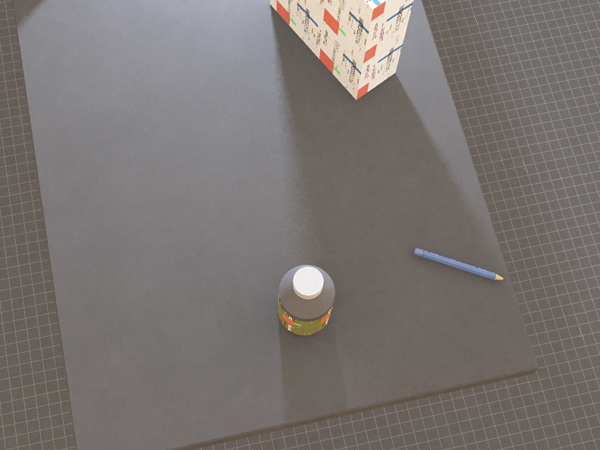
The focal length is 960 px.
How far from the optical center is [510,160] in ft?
6.800

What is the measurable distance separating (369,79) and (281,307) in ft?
1.012

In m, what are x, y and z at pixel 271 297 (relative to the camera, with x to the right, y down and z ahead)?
(-0.031, 0.080, 1.063)

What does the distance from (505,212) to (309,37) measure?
98.8 cm

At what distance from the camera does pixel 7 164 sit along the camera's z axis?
2028 millimetres

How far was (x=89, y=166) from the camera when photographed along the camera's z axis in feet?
3.647

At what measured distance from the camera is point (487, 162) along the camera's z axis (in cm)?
206.9

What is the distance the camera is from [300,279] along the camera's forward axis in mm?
948

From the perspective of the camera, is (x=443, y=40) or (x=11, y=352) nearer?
(x=11, y=352)

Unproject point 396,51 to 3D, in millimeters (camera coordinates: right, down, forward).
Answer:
(112, -202, 1115)

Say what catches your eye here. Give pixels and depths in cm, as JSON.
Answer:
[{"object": "bottle", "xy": [305, 301], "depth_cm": 95.9}, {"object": "pencil", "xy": [457, 264], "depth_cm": 107.7}]

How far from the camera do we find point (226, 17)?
3.905 feet

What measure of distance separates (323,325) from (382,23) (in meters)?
0.329

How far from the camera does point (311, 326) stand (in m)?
1.002

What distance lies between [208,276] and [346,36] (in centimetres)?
30.9

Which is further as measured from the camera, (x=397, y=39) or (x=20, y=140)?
(x=20, y=140)

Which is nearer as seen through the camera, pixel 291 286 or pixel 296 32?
pixel 291 286

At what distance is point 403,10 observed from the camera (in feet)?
3.380
